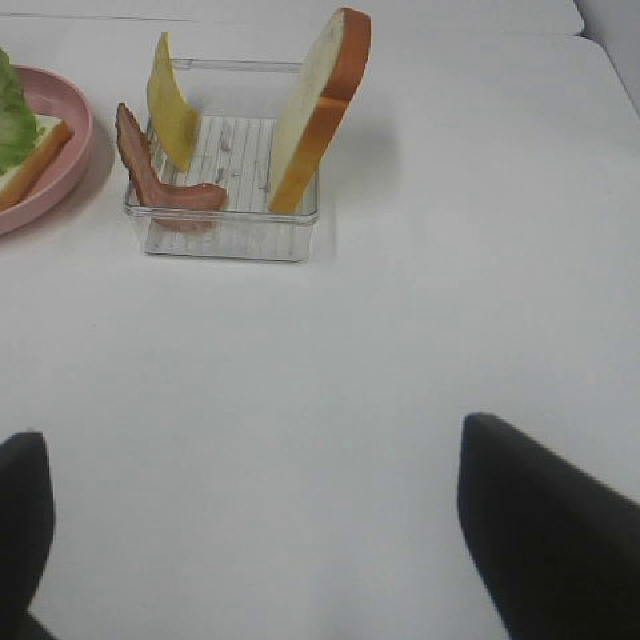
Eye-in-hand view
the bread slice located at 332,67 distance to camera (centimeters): 42.4
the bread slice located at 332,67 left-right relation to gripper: right
